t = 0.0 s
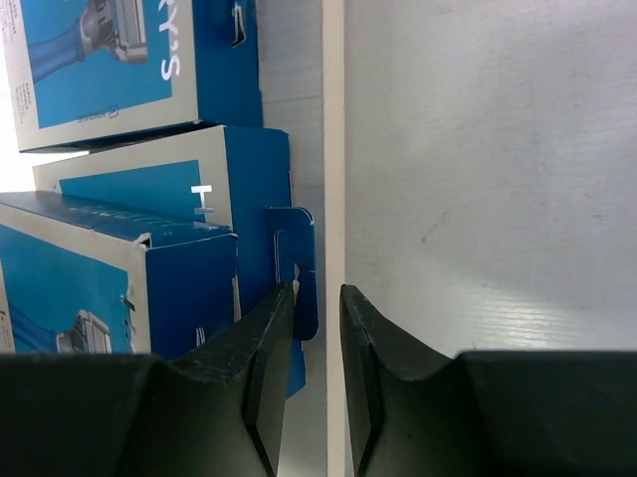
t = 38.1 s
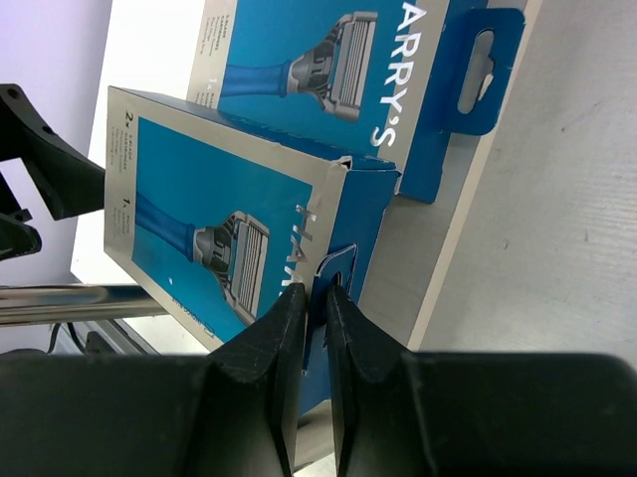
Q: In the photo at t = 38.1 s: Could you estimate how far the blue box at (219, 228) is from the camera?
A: 181 mm.
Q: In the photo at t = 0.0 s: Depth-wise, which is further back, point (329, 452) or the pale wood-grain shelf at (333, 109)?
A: Point (329, 452).
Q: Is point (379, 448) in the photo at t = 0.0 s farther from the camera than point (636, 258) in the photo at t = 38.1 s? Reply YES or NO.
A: NO.
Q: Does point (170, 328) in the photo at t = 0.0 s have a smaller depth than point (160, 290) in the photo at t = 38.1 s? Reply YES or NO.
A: YES.
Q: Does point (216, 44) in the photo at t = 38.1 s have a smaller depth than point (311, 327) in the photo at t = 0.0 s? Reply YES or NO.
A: NO.
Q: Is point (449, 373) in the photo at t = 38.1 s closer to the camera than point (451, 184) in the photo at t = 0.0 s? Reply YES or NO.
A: YES.
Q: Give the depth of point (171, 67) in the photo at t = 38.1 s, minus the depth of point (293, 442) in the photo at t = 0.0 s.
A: 315 mm.
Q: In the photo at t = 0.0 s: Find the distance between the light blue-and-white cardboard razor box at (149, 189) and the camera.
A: 164 mm.
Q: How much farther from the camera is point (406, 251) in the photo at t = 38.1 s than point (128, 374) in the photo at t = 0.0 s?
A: 159 mm.
